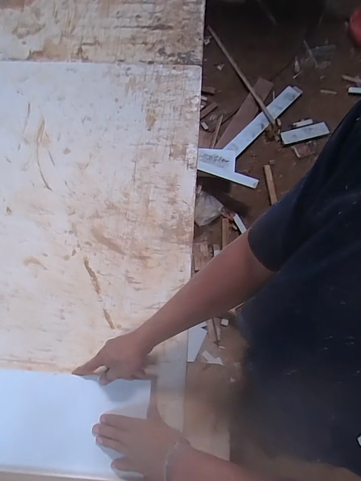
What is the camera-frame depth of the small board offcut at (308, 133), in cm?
165.2
